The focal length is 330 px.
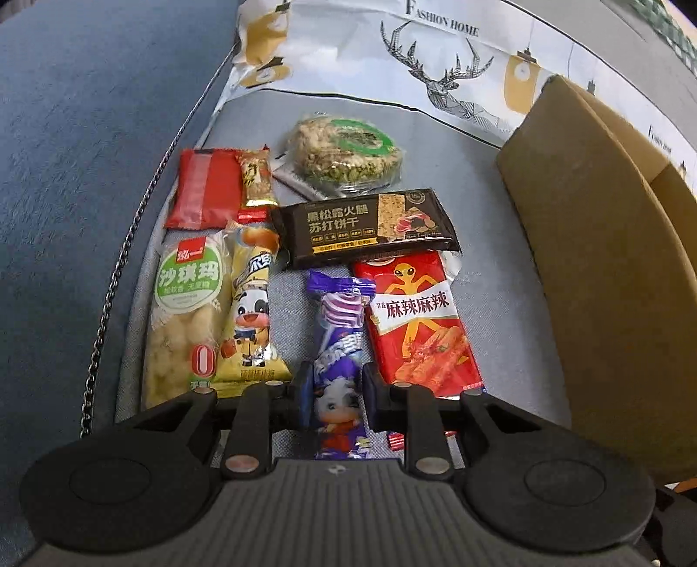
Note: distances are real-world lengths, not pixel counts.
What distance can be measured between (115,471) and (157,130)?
0.192m

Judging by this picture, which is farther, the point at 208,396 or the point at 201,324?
the point at 201,324

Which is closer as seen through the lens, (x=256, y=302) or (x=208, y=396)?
(x=208, y=396)

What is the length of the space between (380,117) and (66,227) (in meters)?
0.289

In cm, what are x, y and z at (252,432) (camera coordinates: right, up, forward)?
(-2.1, -3.3, 7.1)

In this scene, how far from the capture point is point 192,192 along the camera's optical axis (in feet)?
0.644

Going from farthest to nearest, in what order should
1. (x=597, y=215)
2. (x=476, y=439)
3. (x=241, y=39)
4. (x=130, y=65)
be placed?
(x=241, y=39) → (x=597, y=215) → (x=130, y=65) → (x=476, y=439)

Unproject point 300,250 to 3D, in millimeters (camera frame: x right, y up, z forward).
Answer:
(-22, 23, 179)

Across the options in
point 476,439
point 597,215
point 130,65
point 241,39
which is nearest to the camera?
point 476,439

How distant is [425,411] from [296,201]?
0.599 ft

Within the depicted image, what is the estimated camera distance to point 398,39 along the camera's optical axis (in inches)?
13.90

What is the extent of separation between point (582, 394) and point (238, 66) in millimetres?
500

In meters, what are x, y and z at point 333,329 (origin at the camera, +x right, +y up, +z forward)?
(-0.002, -0.016, 0.144)

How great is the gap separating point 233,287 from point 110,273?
6.6cm

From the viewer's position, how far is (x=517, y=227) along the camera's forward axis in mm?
266

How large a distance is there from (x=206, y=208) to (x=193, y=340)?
0.098m

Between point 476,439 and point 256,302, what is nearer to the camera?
point 476,439

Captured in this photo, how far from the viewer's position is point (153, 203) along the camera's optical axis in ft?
0.586

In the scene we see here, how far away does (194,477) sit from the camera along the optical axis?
2.08 inches

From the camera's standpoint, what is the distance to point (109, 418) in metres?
0.124

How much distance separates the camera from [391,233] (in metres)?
0.183

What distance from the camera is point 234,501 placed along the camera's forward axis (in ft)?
0.159

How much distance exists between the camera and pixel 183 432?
0.068 m
